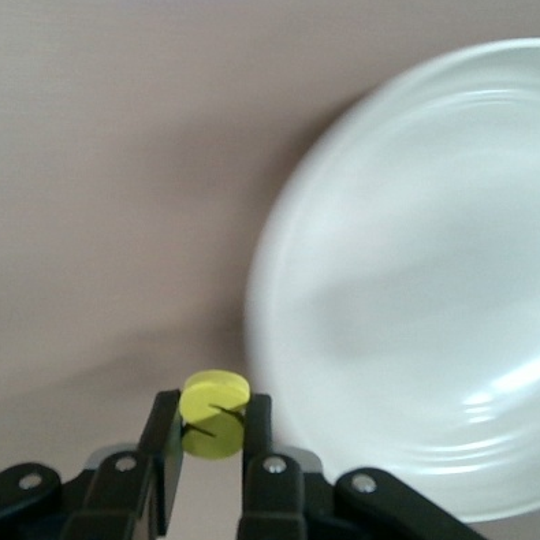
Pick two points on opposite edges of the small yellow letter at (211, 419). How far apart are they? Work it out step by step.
Actual size: about 2.6 cm
Opposite edges: (206, 459), (219, 371)
Size in pixels = sqrt((219 - 206)^2 + (459 - 371)^2) = 89 px
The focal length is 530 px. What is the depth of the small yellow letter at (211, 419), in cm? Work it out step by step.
Distance from the camera = focal length * actual size / size in pixels = 530 * 2.6 / 89 = 15.5 cm
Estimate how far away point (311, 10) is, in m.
0.194
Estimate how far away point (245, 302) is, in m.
0.217
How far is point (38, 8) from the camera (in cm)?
18.3
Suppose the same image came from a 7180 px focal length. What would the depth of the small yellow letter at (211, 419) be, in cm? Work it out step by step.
Distance from the camera = focal length * actual size / size in pixels = 7180 * 2.6 / 89 = 209.8 cm
